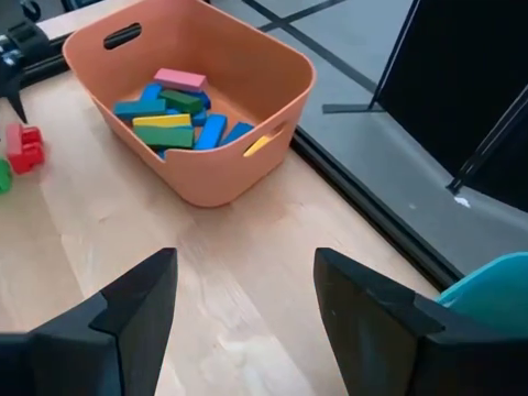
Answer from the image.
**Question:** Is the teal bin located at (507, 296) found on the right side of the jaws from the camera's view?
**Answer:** yep

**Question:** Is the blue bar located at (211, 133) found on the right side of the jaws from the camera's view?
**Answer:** nope

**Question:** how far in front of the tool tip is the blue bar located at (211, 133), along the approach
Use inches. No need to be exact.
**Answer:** 14 in

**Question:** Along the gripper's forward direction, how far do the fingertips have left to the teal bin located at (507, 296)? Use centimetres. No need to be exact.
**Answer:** 12 cm

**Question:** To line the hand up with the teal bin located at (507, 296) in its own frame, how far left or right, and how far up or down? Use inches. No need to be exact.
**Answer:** 8 in to the right and 4 in down

